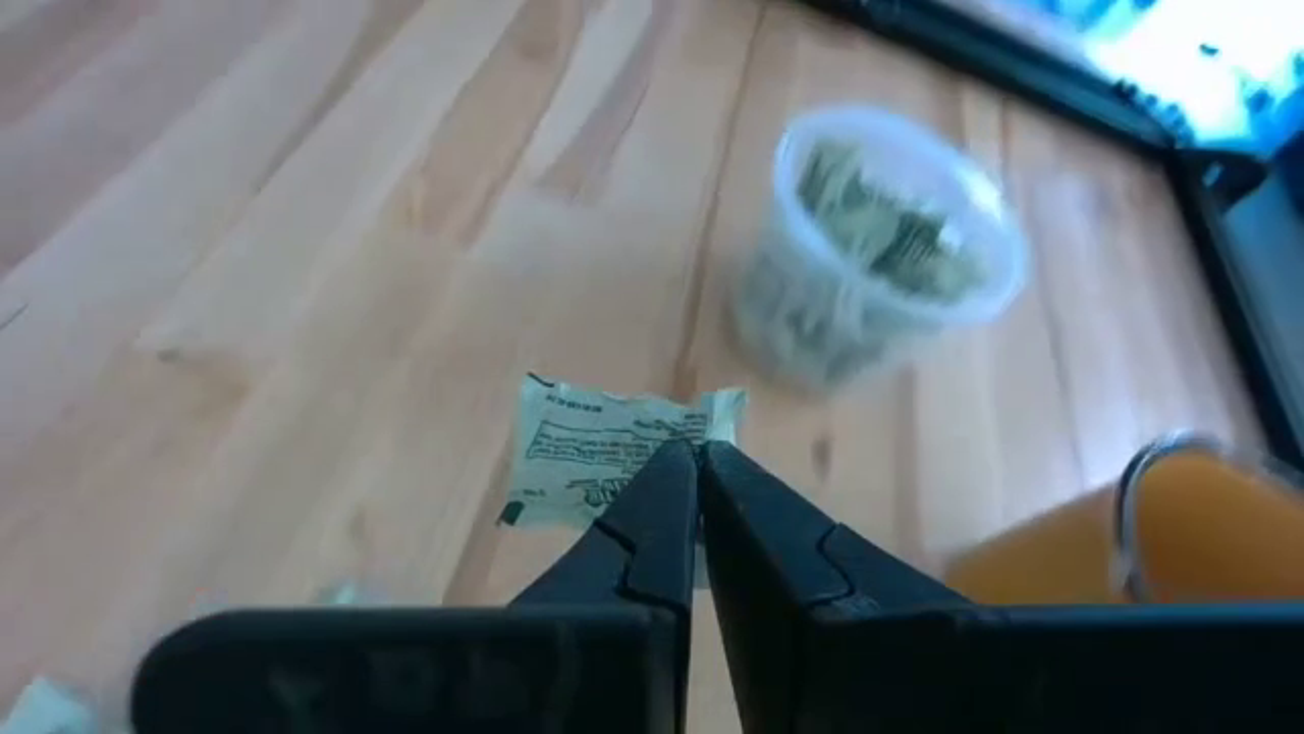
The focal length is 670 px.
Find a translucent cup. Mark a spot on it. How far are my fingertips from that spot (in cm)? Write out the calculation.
Where the fingertips would meet: pixel (711, 478), depth ≈ 10.9 cm
Translucent cup: pixel (826, 319), depth ≈ 25.1 cm
Ahead = object depth - fingertip depth = 25.1 - 10.9 = 14.2 cm
Right of the fingertips ≈ 5.7 cm
Down from the fingertips ≈ -3.6 cm
Distance = √(ahead² + right² + down²) = √(14.2² + 5.7² + (-3.6)²) = 15.7 cm
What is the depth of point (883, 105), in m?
0.451
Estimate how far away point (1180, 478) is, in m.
0.216
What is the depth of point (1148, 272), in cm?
44.2
